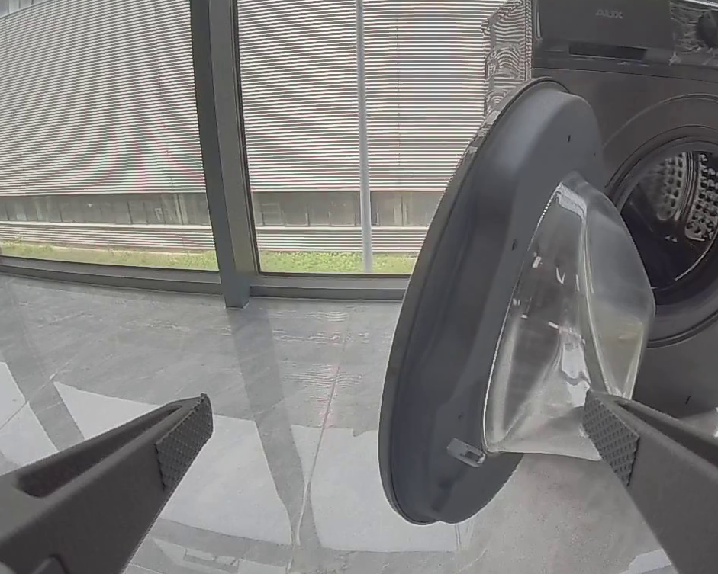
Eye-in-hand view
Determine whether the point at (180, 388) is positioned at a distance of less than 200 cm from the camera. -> yes
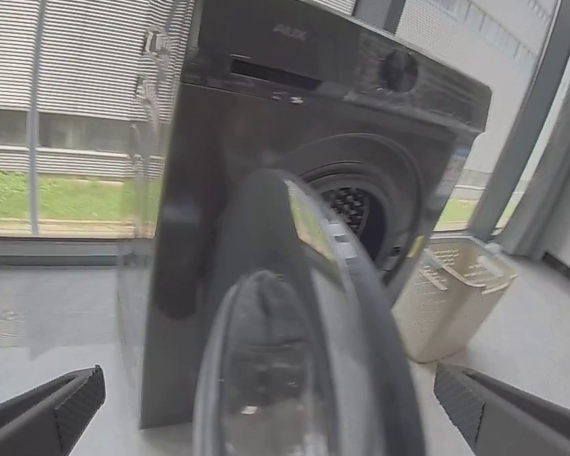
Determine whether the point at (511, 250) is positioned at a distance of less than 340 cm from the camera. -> yes
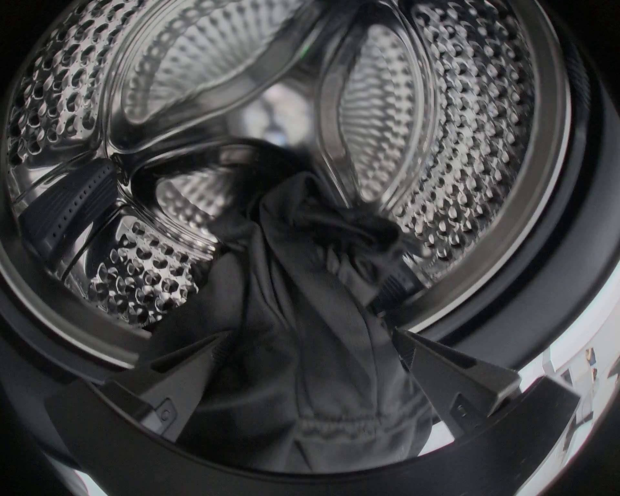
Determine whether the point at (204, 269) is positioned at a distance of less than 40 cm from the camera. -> yes
